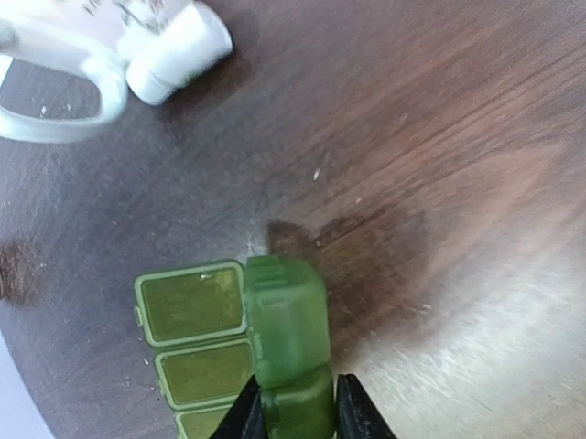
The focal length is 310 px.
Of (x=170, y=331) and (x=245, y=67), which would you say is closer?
(x=170, y=331)

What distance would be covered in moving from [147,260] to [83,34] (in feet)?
0.409

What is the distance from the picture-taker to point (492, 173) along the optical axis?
0.339ft

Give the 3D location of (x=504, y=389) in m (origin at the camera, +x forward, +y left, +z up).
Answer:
(0.106, -0.092, -0.073)

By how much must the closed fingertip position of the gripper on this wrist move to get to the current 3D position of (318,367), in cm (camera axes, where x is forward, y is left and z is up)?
(-0.9, -0.4, 1.2)

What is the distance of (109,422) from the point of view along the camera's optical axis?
0.674 ft

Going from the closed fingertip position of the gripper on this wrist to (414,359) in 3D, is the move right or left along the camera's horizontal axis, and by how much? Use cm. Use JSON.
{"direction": "right", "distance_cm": 4.8}

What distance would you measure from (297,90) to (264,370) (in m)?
0.111

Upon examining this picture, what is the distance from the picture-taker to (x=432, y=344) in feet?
0.381

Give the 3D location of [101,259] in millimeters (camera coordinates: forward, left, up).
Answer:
(178, 135, -21)

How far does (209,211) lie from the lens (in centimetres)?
14.5

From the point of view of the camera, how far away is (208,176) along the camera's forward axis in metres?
0.143

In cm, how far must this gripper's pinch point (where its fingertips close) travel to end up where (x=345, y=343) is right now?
4.0

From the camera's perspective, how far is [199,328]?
10.8 centimetres

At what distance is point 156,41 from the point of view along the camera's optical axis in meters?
0.116

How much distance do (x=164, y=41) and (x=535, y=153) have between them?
6.54 inches

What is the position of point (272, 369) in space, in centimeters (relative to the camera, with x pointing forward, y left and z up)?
(8.0, 0.8, -3.9)

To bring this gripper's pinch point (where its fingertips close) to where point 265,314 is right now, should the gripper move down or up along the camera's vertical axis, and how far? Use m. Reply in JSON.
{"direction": "up", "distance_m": 0.030}

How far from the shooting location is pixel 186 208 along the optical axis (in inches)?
5.88

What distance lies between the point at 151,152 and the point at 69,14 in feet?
0.289

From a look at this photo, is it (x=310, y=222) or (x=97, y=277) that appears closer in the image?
(x=310, y=222)

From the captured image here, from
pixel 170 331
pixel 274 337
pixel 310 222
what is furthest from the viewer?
pixel 310 222

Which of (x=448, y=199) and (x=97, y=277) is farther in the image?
(x=97, y=277)

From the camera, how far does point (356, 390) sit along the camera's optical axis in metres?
0.084

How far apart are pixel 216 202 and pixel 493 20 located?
15.4cm

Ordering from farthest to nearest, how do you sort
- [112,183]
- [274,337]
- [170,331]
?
1. [112,183]
2. [170,331]
3. [274,337]

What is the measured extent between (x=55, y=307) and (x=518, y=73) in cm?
36.0
